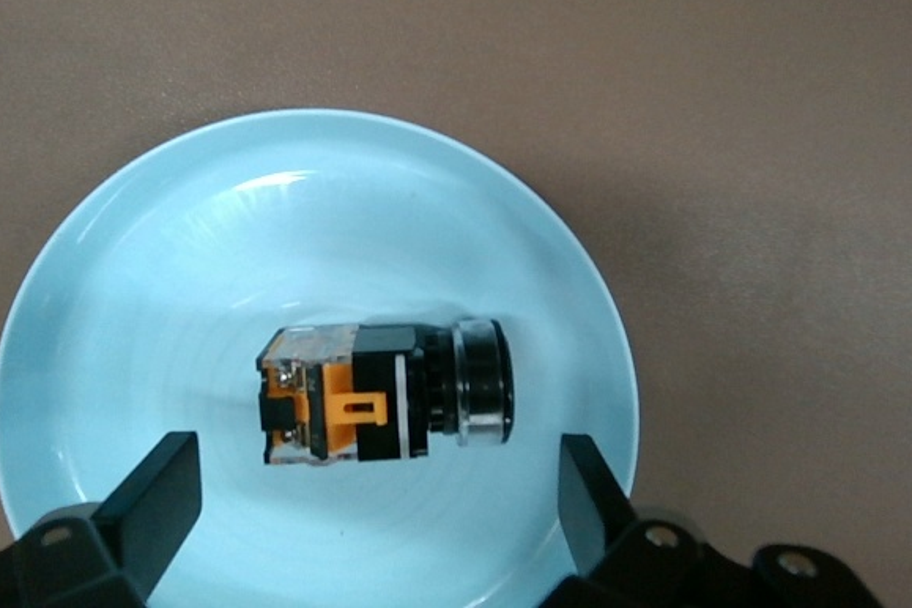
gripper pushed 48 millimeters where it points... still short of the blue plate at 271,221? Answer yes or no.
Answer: no
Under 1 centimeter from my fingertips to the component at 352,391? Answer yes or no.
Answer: no
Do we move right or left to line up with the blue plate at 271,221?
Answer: left
